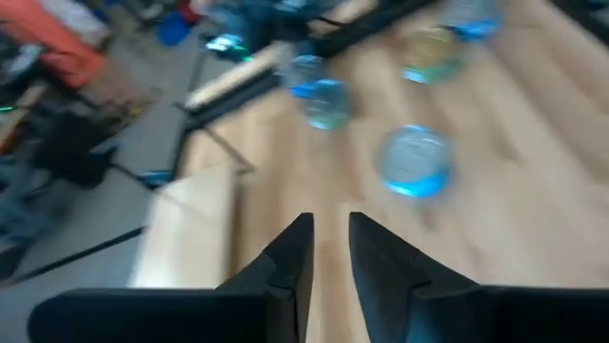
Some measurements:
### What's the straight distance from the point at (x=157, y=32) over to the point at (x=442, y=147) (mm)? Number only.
5073

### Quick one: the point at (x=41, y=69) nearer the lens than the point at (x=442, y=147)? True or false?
False

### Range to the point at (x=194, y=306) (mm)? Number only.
35

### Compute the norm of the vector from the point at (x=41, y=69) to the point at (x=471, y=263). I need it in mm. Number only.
4814

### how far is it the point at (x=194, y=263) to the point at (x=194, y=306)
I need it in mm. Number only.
458

